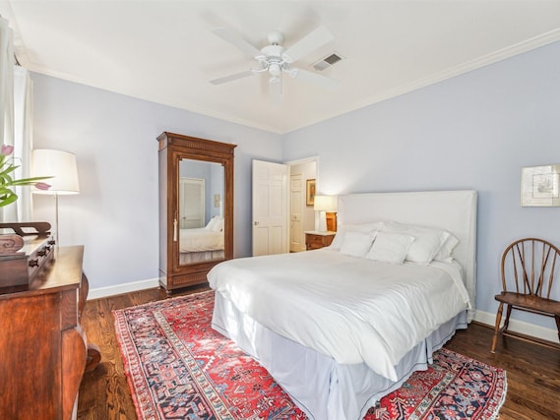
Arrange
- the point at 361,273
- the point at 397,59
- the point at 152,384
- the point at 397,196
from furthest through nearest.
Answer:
the point at 397,196, the point at 397,59, the point at 361,273, the point at 152,384

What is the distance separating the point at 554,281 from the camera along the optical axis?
2381mm

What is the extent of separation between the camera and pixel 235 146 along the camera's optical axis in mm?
4230

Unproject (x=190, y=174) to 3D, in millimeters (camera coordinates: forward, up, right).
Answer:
(3874, 512, -1292)

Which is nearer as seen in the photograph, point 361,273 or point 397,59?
point 361,273

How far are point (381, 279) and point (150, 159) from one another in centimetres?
349

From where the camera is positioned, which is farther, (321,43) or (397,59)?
(397,59)

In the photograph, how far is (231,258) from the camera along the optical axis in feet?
14.0

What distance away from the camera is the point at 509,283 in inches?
103

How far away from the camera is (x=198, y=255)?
398 centimetres

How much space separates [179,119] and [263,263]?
2871mm

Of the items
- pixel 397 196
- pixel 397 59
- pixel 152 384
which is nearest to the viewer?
pixel 152 384

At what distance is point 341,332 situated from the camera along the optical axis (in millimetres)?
1450

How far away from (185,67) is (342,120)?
2438mm

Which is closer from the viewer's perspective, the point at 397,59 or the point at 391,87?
the point at 397,59

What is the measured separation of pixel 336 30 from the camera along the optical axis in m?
2.38

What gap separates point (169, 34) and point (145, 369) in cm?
286

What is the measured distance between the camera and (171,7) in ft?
7.05

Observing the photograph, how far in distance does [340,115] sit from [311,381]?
3842mm

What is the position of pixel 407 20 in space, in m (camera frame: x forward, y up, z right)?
(2.23, 1.59, 1.07)

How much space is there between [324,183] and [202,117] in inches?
91.0

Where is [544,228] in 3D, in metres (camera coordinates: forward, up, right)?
(2.43, -0.17, 2.43)

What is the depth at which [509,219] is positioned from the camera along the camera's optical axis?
263 cm
